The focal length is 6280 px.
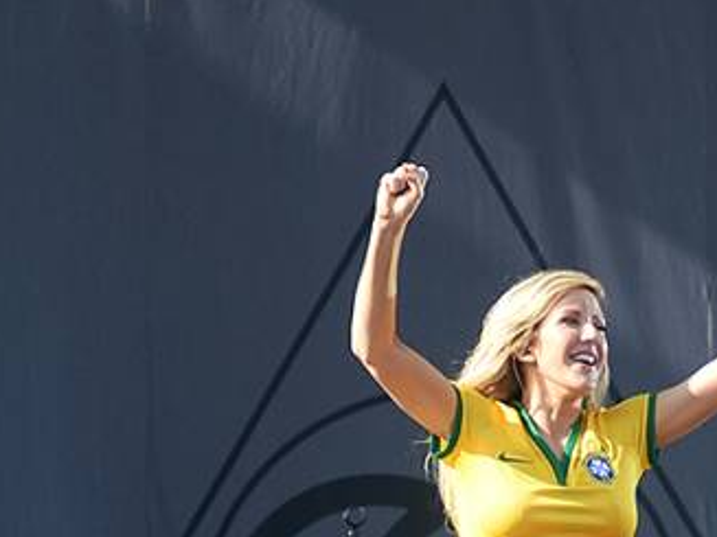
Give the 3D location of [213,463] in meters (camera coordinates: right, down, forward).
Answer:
(-0.40, 0.55, 17.56)

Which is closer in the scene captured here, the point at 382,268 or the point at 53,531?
the point at 382,268

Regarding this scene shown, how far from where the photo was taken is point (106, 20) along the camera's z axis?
1777cm

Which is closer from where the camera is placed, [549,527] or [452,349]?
[549,527]

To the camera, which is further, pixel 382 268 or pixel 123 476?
pixel 123 476

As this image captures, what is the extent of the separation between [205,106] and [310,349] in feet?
2.47

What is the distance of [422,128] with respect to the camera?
17.7 metres

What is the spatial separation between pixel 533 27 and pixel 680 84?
45 centimetres

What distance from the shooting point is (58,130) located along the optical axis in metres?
17.7

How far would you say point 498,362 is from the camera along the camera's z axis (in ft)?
34.6

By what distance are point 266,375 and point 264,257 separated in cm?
34

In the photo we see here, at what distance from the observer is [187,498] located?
1755 cm

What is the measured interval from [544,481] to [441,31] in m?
7.74

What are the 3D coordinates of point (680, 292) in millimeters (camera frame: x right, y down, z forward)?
(911, 68, 17742)

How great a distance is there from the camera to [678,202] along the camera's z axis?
17.8m

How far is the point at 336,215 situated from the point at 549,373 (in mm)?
7354

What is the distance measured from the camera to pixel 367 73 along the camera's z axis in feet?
58.4

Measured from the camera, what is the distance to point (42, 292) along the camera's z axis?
17651 millimetres

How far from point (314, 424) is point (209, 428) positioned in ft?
0.99

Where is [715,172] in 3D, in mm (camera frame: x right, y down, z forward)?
(1017, -275, 17854)

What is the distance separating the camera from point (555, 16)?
58.5 feet
